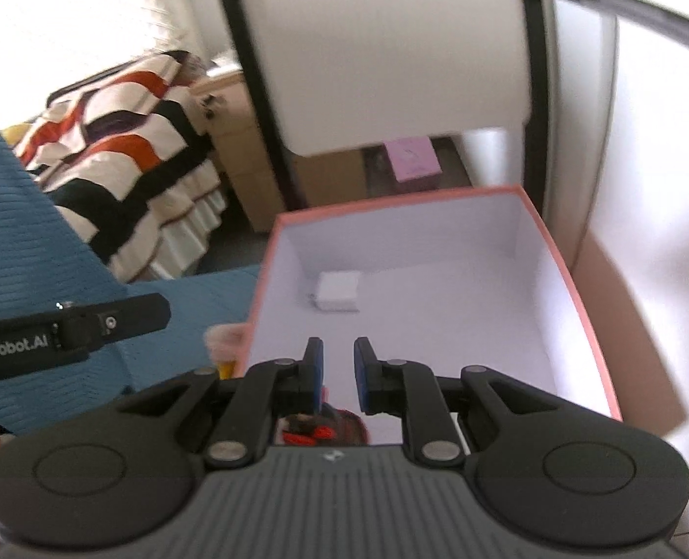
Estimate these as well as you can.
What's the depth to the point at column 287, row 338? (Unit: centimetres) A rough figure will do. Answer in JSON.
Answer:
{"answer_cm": 42}
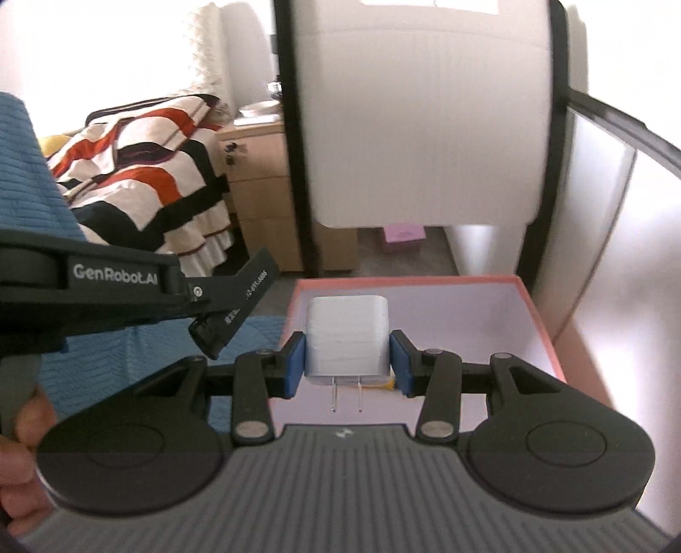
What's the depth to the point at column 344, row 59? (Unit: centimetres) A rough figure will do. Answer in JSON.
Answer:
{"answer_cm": 28}
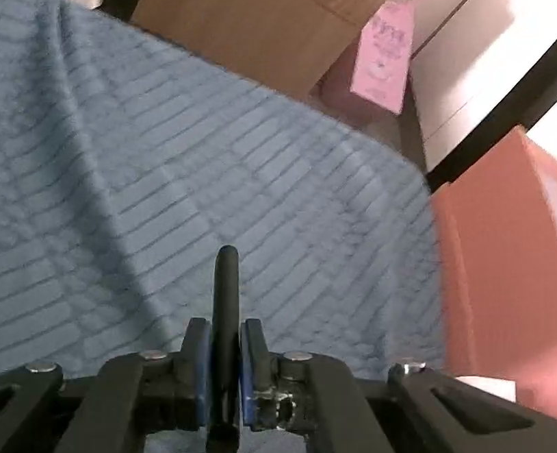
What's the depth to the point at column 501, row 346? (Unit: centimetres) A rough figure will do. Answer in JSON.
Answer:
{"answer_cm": 32}
